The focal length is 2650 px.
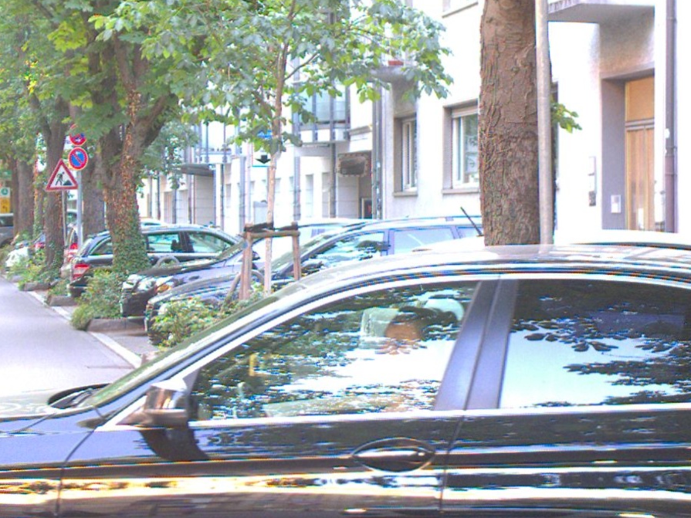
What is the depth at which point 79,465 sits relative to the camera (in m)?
7.64

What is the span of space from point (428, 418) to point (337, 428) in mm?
374

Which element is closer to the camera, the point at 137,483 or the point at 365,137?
the point at 137,483

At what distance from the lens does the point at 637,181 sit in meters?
35.6

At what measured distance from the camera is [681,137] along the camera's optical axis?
105ft

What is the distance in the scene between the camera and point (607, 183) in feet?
120

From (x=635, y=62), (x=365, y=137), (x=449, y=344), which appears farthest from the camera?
(x=365, y=137)

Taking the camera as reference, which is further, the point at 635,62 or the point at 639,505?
the point at 635,62

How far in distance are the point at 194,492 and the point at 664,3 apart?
25.7 metres

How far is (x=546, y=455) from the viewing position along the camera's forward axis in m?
7.54

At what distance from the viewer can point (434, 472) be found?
7519 millimetres

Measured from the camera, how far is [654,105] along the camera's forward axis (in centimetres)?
3556

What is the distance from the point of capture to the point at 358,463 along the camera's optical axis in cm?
760

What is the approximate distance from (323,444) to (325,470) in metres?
0.09

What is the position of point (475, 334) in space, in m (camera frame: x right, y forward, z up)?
(0.38, 7.82, -0.22)

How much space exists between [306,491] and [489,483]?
0.53m

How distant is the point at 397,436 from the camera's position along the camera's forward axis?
7526 millimetres

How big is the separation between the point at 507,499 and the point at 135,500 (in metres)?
1.08

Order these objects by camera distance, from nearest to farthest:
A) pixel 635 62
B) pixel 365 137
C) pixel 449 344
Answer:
pixel 449 344, pixel 635 62, pixel 365 137

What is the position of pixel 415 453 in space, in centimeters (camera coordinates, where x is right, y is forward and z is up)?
(20, 760, -55)

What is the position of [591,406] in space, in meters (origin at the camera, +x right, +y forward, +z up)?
(0.84, 9.11, -0.50)

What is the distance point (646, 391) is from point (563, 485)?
71 centimetres
